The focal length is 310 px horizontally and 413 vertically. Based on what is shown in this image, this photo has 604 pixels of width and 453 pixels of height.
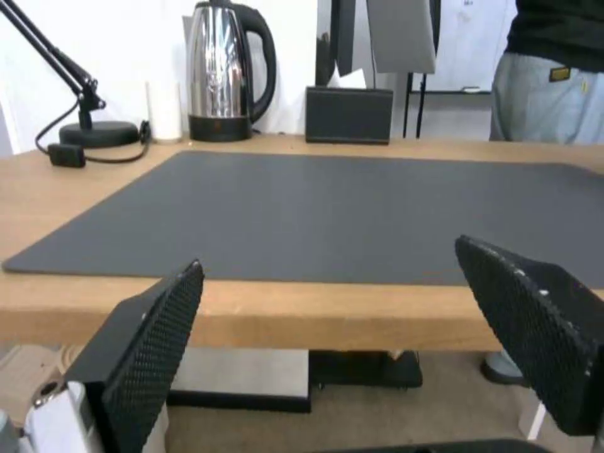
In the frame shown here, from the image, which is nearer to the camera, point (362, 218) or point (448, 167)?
point (362, 218)

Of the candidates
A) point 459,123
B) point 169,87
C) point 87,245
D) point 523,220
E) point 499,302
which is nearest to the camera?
point 499,302

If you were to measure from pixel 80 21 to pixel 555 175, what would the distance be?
3.487ft

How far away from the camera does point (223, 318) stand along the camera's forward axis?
0.635 ft

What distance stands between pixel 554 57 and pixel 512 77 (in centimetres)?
11.3

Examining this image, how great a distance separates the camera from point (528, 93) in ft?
3.210

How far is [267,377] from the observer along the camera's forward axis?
1163mm

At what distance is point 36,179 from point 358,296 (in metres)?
0.470

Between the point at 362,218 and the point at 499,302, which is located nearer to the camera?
the point at 499,302

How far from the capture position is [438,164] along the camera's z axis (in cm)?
55.0

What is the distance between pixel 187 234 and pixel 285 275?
0.112 m

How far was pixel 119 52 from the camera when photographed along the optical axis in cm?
78.6

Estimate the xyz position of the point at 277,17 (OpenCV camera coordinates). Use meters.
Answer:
(-0.058, -0.395, 0.756)

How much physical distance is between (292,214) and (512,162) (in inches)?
19.99

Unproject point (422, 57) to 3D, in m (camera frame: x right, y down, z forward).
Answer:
(0.652, -0.697, 1.637)

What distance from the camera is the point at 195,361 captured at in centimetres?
114.2

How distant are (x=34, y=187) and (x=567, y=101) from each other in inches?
51.33

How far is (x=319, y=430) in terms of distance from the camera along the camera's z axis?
3.641 feet

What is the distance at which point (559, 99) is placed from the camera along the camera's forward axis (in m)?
0.937

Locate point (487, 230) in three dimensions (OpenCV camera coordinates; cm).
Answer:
(18.4, 0.0, 30.0)

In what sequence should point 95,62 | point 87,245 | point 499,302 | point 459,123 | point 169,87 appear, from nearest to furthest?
point 499,302
point 87,245
point 169,87
point 95,62
point 459,123

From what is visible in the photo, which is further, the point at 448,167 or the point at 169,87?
the point at 169,87

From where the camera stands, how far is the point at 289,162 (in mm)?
531
